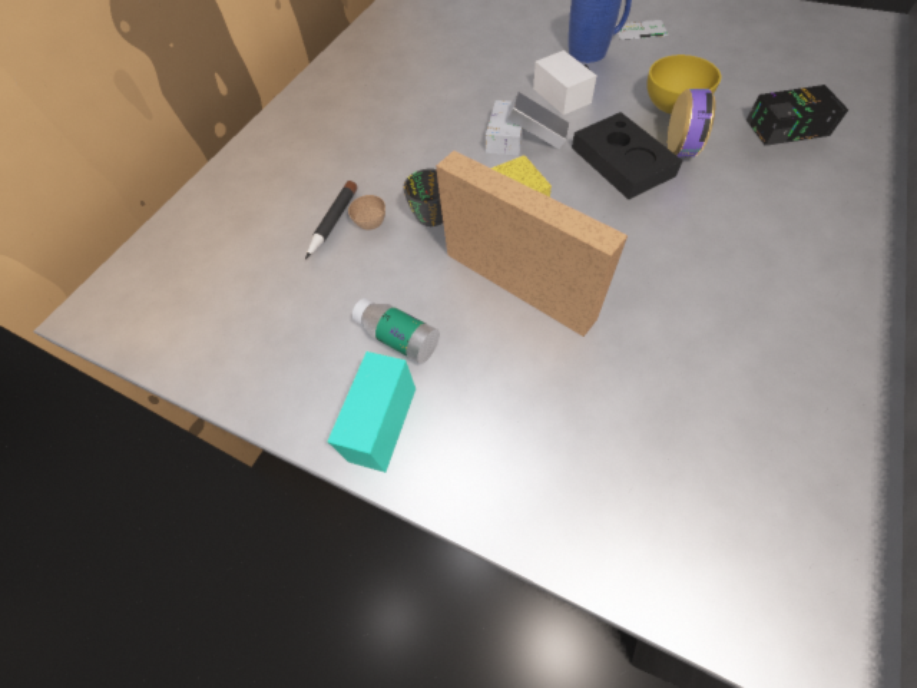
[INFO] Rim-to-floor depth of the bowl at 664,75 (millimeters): 47 mm
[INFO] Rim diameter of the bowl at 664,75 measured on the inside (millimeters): 95 mm
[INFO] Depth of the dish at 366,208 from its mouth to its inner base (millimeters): 17 mm
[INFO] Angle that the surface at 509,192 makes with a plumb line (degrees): 89 degrees
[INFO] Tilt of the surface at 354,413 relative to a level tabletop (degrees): 0 degrees
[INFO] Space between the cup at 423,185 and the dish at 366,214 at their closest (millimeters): 32 mm
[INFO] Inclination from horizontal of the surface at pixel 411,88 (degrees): 0 degrees
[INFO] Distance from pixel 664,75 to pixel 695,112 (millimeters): 176 mm
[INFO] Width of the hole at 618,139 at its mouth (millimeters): 34 mm
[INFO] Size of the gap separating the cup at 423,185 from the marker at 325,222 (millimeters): 94 mm
